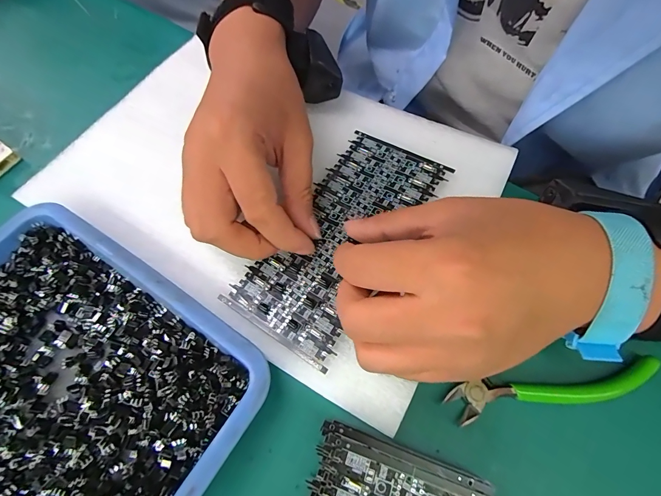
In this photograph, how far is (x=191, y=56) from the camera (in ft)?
1.097

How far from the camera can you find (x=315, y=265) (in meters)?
0.229

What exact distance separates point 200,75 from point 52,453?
31.6 cm

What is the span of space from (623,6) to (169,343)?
1.020 ft

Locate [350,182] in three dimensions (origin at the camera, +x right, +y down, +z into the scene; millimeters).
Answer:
(15, -48, 256)

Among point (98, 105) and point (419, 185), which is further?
point (98, 105)

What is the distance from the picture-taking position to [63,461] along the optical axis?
0.188 m

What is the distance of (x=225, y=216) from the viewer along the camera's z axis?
7.64 inches

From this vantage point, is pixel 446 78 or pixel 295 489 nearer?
pixel 295 489

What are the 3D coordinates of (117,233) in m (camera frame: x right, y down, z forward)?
(-0.150, -0.010, 0.245)

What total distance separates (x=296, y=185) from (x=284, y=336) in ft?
0.306

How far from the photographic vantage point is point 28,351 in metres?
0.215

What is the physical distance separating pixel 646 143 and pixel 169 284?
344mm

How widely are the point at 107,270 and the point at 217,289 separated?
0.076 m

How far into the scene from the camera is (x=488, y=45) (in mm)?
289

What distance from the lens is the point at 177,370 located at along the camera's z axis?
203 mm

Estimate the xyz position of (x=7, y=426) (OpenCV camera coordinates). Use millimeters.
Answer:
(-182, 100, 196)

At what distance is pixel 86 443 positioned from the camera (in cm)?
19.1

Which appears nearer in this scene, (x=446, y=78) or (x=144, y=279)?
(x=144, y=279)

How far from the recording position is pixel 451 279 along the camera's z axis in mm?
141

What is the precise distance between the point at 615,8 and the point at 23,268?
1.266ft

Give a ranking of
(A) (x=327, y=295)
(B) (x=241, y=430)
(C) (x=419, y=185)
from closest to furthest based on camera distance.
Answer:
(B) (x=241, y=430) < (A) (x=327, y=295) < (C) (x=419, y=185)

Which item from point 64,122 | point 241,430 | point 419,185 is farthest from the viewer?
point 64,122
